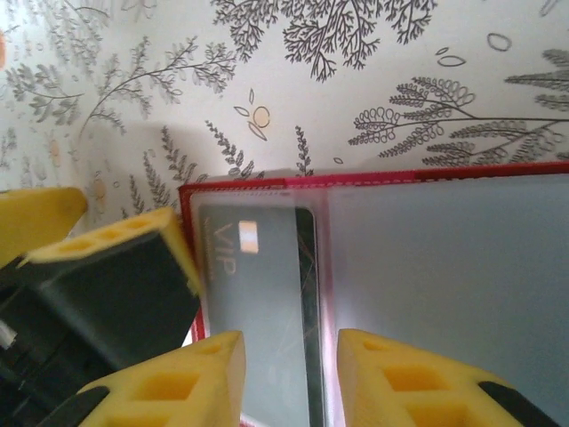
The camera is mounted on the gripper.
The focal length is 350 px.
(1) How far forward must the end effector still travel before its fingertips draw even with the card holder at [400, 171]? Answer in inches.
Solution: 0.9 inches
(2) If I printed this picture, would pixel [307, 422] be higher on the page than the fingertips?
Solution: no
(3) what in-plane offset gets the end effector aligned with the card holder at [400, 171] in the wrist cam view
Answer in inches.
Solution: 1.2 inches to the right and 1.6 inches up
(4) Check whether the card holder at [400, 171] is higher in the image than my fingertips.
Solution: yes
